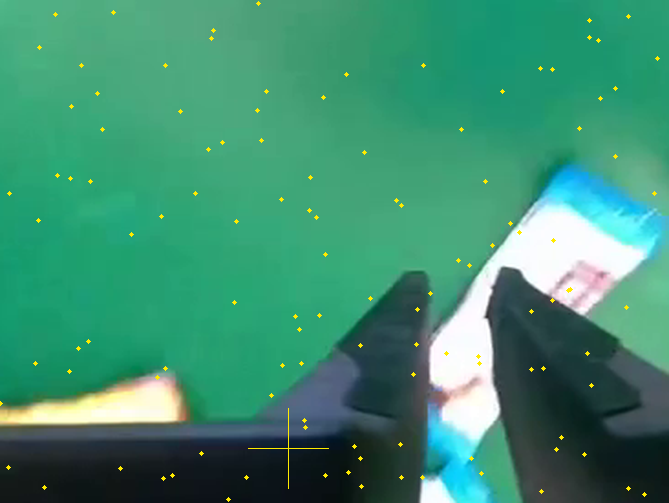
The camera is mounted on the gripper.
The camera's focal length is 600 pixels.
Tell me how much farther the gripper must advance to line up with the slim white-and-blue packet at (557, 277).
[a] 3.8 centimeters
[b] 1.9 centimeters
a
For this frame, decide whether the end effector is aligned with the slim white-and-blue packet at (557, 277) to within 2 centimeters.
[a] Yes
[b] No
b
